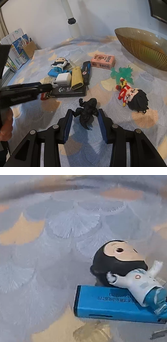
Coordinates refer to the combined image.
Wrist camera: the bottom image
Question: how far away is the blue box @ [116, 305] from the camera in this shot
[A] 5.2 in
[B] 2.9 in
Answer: A

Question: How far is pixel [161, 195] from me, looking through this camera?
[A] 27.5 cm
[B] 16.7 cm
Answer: A

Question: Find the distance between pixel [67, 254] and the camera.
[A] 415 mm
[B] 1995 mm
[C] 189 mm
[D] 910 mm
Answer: C

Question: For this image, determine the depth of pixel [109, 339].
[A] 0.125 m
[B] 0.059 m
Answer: A

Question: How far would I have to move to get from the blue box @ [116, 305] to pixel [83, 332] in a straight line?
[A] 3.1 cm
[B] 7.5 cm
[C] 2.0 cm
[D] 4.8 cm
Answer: A

